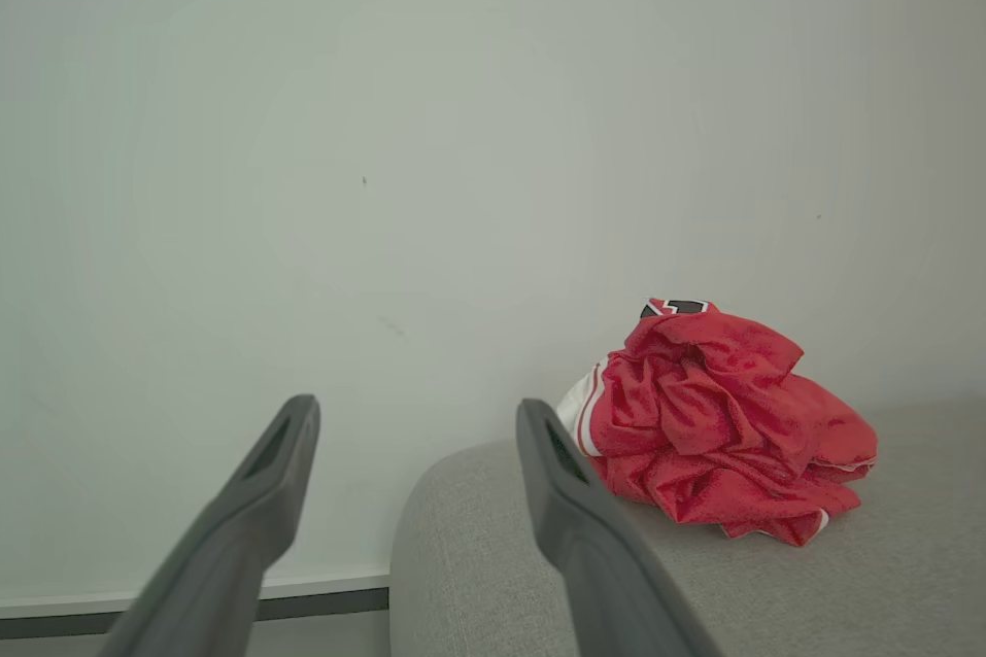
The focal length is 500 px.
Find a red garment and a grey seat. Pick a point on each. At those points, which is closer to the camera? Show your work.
Red garment: at (716, 436), depth ≈ 31.2 cm
Grey seat: at (917, 614), depth ≈ 25.4 cm
Compare the depths: 25.4 < 31.2
Answer: grey seat
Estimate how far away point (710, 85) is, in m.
0.53
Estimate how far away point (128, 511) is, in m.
0.65
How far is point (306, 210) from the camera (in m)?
0.54
